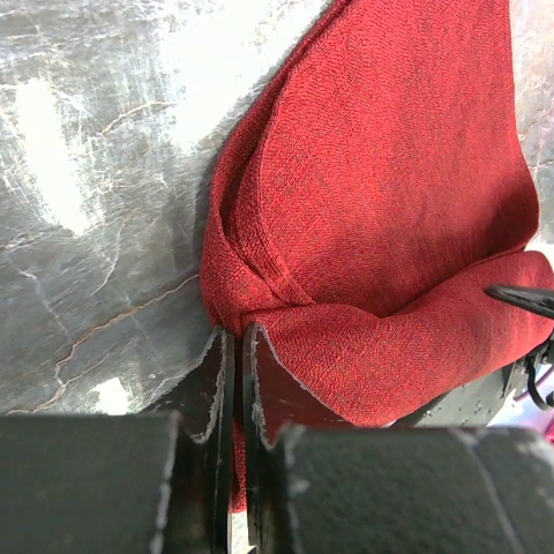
Prompt: Where is the cloth seen at (373, 195) left-right relative to the gripper fingers, and how far? I need it in inches.
Response: 2.1 to the right

Prompt: How far away does the cloth seen at (373, 195) sit from the point where this was shot? I need it in inches. Leave out the unit.
Response: 7.2

